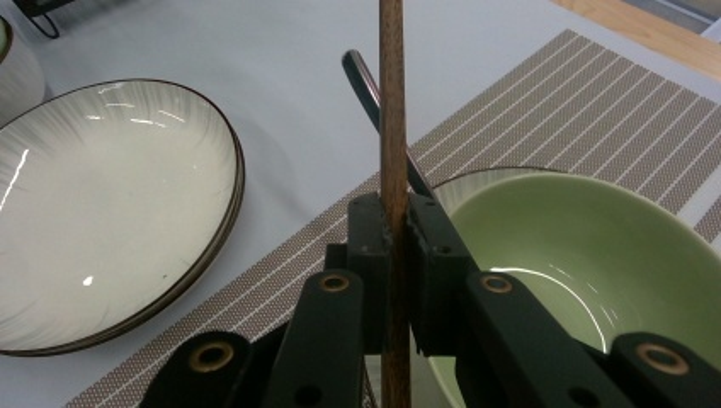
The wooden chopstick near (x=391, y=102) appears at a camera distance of 3.7in.
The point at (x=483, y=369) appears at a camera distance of 2.5in.
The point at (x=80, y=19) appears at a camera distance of 14.4in.
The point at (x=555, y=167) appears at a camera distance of 10.0in.
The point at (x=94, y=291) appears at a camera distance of 8.3in.
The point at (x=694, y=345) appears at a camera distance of 5.7in.
